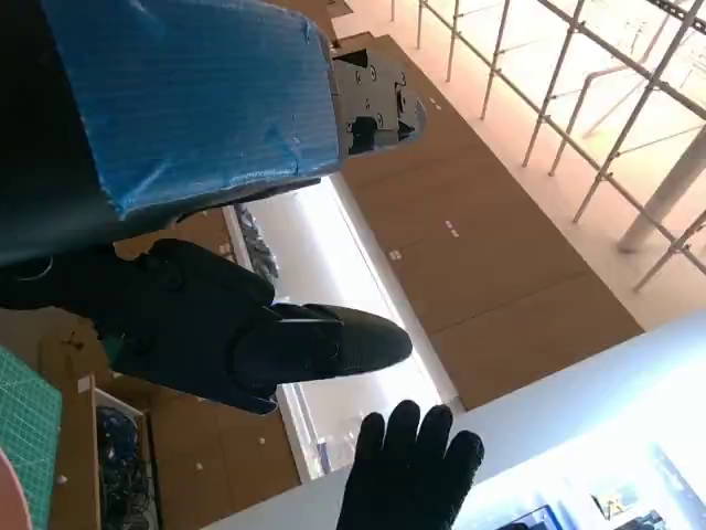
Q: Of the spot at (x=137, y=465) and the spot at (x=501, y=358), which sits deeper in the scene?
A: the spot at (x=501, y=358)
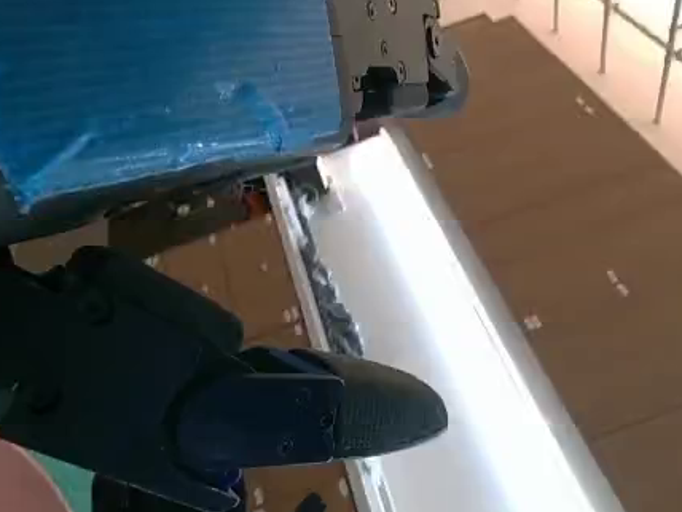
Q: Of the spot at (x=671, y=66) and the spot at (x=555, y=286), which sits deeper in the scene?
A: the spot at (x=671, y=66)
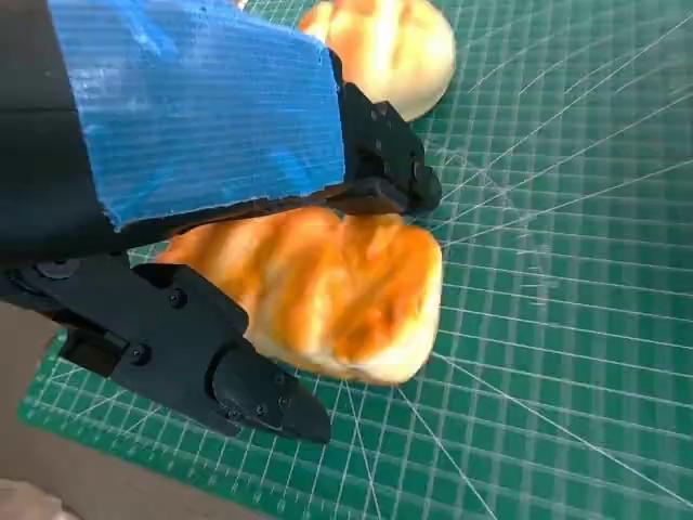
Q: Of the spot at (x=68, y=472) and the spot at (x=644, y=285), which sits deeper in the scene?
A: the spot at (x=68, y=472)
